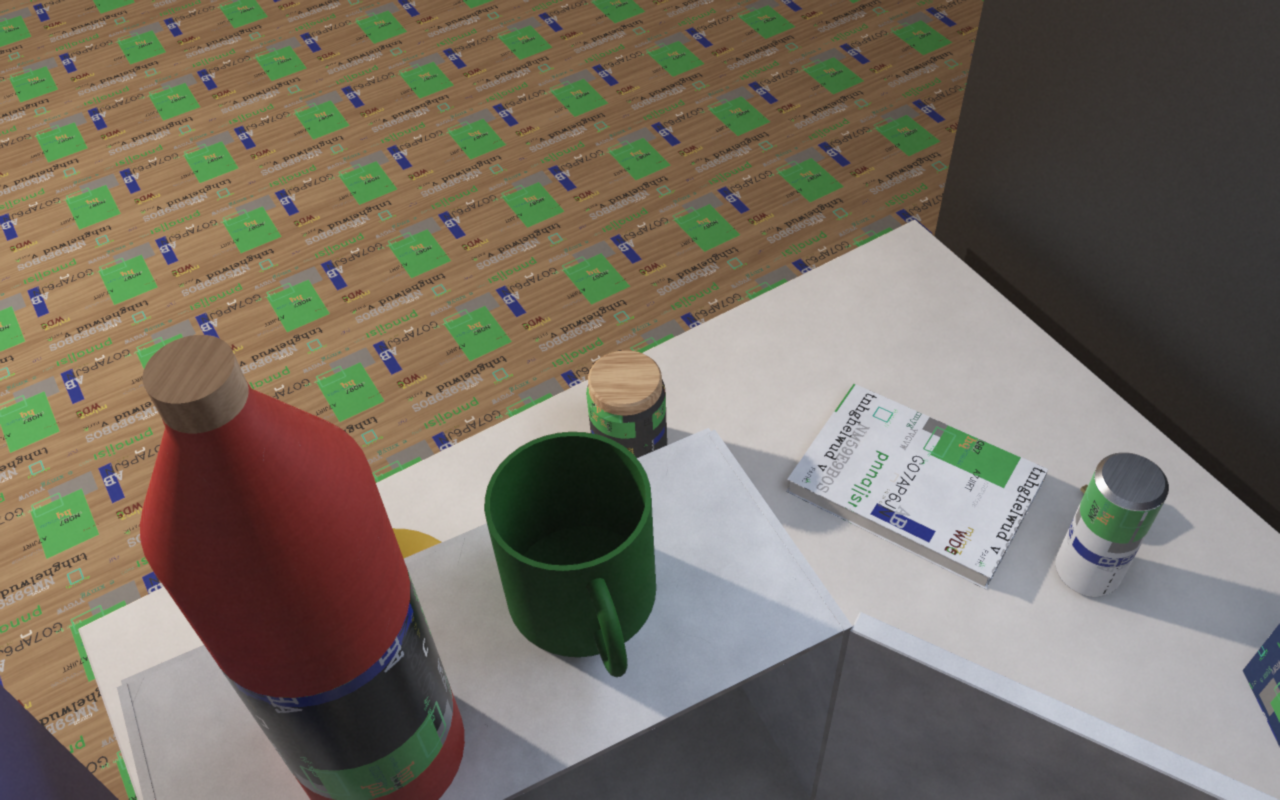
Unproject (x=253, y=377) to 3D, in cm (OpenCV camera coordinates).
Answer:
(-68.2, -4.0, 208.5)

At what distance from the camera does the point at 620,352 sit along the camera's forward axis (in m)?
1.018

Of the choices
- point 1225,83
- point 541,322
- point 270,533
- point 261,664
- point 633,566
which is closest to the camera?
point 270,533

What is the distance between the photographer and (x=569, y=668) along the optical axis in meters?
0.657

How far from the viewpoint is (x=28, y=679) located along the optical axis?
5.674 feet

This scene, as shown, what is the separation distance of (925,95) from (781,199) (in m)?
0.458

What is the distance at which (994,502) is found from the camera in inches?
39.57

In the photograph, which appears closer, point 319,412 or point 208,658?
point 208,658

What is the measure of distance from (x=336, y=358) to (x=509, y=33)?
101.5cm

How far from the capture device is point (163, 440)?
1.353ft

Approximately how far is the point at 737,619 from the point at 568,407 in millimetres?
473

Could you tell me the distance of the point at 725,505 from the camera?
0.721 m

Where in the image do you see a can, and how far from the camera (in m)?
(1111, 523), 0.886 m

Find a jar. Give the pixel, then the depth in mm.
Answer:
(628,401), 984 mm

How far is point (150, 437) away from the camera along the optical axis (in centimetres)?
200.8

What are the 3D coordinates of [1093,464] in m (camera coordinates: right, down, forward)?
(0.403, 0.057, 1.050)

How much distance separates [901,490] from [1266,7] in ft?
1.498

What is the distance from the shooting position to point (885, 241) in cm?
123.9

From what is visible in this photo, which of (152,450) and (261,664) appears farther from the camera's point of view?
(152,450)
